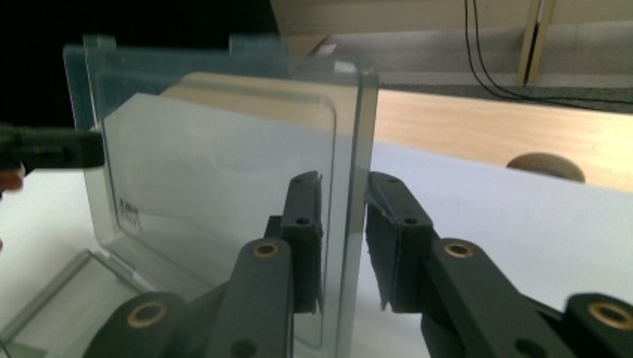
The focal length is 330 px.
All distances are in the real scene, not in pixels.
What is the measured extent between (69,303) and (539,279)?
0.929 feet

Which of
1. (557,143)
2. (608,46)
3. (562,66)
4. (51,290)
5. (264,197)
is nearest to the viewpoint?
(264,197)

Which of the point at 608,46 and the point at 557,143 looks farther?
the point at 608,46

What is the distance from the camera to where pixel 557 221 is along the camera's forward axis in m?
0.193

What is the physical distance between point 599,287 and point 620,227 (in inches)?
1.65

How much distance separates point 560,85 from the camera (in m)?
1.274

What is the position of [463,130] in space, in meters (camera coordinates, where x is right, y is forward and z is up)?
(0.136, 0.297, 0.044)

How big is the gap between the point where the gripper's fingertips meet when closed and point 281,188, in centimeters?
4.0

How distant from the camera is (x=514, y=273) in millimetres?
180

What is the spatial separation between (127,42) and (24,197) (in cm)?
57.6

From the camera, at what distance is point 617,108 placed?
114.4 centimetres

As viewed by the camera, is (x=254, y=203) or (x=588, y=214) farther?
(x=588, y=214)

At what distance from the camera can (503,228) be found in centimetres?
19.9

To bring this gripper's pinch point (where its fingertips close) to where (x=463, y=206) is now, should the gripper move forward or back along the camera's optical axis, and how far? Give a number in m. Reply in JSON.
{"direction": "forward", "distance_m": 0.105}

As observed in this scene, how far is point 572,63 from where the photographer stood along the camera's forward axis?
4.138 feet

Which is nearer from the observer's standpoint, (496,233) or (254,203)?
(254,203)

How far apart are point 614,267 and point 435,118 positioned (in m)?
0.187

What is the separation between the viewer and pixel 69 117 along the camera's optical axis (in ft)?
2.495

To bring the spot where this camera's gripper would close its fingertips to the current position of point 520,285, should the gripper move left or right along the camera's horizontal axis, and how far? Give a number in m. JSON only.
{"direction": "right", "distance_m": 0.102}

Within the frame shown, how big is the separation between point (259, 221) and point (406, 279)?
9.3 centimetres

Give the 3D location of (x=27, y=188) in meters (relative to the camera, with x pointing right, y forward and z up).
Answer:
(-0.357, 0.399, -0.013)

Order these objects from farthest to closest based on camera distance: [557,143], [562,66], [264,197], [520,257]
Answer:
[562,66]
[557,143]
[520,257]
[264,197]

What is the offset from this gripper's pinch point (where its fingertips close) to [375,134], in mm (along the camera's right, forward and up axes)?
(51, 215, 50)

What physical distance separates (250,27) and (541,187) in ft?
3.547

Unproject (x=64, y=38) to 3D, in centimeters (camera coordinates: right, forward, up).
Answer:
(-55.9, 71.8, 31.3)

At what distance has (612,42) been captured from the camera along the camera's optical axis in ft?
3.833

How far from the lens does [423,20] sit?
124.6 centimetres
